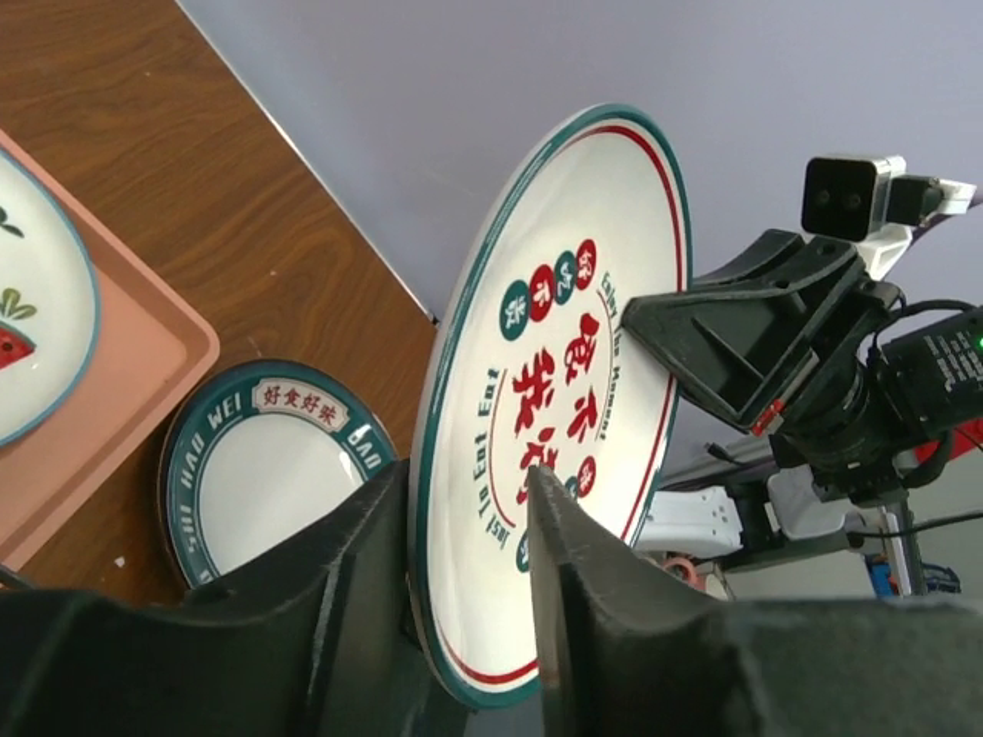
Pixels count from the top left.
the white fruit-print plate at (49, 292) lateral side	Left
tool tip to the white fruit-print plate at (49, 292) along axis	17.2 cm
